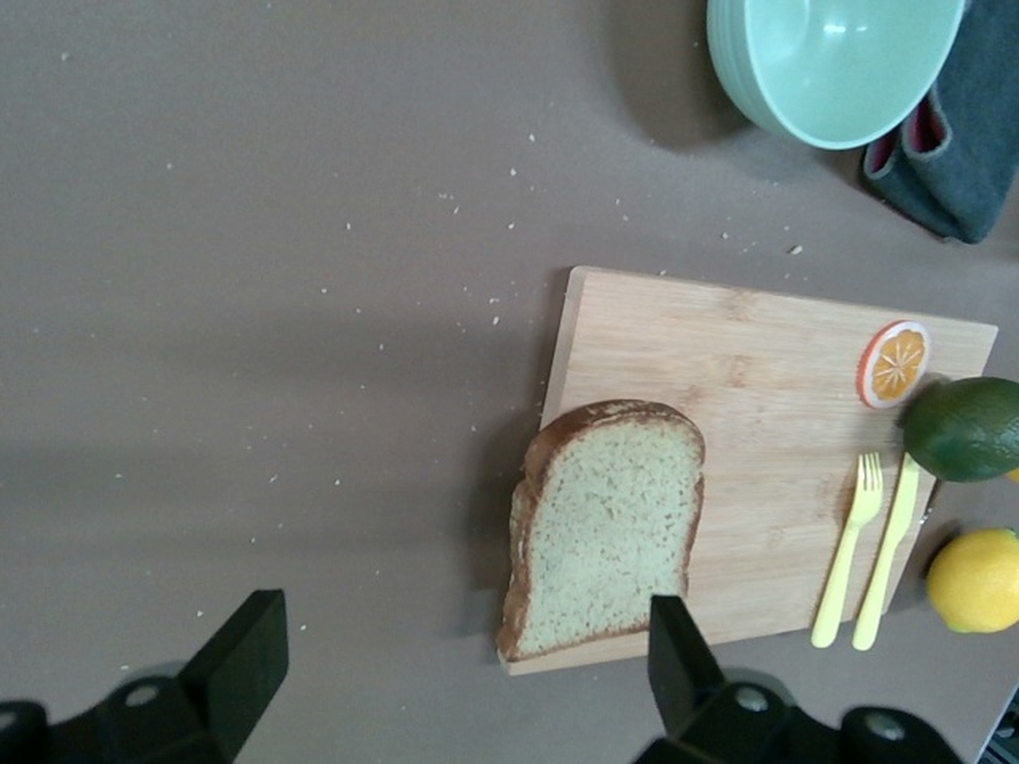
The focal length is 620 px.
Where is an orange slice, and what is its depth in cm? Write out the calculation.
Position in the image: (894, 365)
Opposite edges: (872, 406), (915, 321)
Span in pixels = sqrt((915 - 872)^2 + (406 - 321)^2) = 95 px
Physical span: about 5.8 cm
Depth = focal length * physical span / span in pixels = 620 * 5.8 / 95 = 37.9 cm
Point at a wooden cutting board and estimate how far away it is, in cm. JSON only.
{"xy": [755, 365], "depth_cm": 34.8}
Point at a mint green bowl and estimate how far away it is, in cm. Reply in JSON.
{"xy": [825, 72], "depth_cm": 29.4}
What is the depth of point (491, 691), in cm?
37.2
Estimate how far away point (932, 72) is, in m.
0.275
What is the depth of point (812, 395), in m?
0.372
